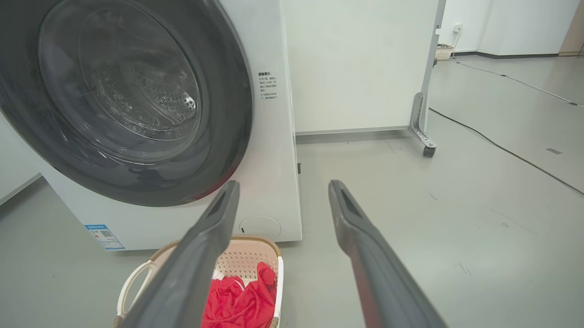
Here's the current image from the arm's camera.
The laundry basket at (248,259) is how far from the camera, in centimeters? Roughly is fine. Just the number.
52
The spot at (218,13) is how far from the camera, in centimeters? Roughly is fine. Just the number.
32
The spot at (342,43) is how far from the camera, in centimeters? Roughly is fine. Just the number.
86
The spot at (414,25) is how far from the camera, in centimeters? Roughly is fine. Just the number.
83
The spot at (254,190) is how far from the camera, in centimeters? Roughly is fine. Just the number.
52
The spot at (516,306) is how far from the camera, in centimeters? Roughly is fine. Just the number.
45
